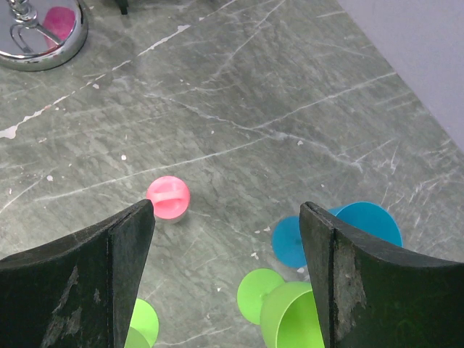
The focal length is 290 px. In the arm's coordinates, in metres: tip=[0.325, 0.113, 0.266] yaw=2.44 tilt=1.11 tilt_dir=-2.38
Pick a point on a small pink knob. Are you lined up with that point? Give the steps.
Small pink knob: pixel (168, 192)
Going straight down, the gripper lands at: (196, 222)
Offset right in the image ≈ -0.037 m
Offset up in the image ≈ 0.022 m
Image right, in the arm's axes = (cos(yaw), sin(yaw)) = (cos(2.44), sin(2.44)) = (-0.764, 0.645)
Image up, in the arm's axes = (-sin(yaw), cos(yaw)) = (-0.645, -0.764)
Move = offset right × image right + offset up × image up = -0.037 × (-0.764, 0.645) + 0.022 × (-0.645, -0.764) = (0.014, -0.041) m
New position = tip + move = (0.325, 0.113) + (0.014, -0.041) = (0.339, 0.072) m
Distance to move = √(0.014² + (-0.041)²) = 0.043 m
Lined up (within 0.02 m)? 0.043 ≥ 0.02, so no
